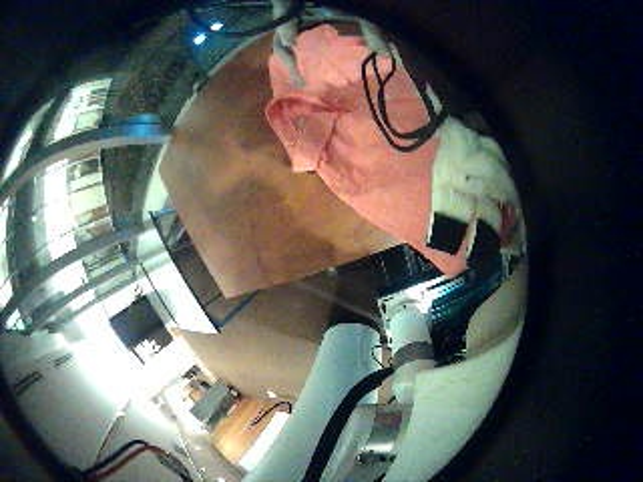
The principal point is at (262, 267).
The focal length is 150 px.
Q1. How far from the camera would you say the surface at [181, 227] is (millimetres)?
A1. 1552 millimetres

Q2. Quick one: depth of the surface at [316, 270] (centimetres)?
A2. 32.2 centimetres

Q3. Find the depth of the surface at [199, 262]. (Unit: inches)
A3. 82.4 inches

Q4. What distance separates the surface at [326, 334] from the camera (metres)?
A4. 1.148 metres

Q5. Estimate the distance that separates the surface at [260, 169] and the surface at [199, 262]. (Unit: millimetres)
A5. 2016 millimetres

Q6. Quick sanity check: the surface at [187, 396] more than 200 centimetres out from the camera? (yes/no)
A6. yes

